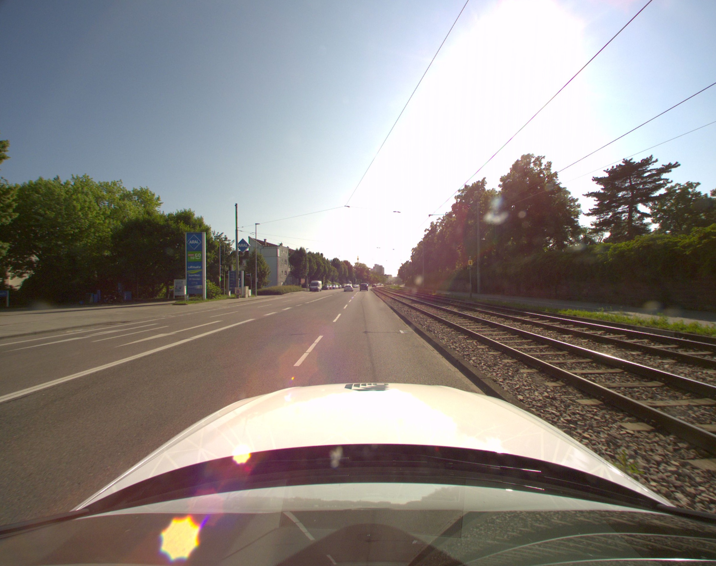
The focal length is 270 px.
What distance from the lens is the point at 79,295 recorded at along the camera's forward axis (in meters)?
31.0

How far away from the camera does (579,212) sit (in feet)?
109

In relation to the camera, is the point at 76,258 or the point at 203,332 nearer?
the point at 203,332

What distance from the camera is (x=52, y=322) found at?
1253cm

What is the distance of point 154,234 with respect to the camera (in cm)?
2901

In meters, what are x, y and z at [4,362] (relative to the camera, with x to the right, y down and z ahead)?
(-7.62, 1.70, 5.69)

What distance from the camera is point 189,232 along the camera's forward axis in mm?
31206

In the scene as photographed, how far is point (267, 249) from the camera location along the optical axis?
2620 inches

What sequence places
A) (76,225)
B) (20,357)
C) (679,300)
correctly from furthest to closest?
(76,225)
(679,300)
(20,357)

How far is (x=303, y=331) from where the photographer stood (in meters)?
8.84

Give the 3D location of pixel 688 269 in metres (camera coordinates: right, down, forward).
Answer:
(13.81, -0.51, 11.37)

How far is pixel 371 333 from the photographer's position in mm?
8178

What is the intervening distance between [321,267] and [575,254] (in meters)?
66.9

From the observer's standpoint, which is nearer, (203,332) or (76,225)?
(203,332)

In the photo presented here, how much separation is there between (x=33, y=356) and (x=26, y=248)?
3724 cm

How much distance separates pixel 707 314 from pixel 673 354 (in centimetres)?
824

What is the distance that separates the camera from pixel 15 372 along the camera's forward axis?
4980 millimetres

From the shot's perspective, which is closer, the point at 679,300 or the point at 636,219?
the point at 679,300

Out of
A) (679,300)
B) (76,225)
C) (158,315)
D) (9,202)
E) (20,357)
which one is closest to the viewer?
(20,357)

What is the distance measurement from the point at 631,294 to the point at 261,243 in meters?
69.4

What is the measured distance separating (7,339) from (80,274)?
101 ft

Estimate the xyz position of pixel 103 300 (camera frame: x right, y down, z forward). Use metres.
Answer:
(-30.51, 2.22, 31.45)

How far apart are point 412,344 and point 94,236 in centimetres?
4250
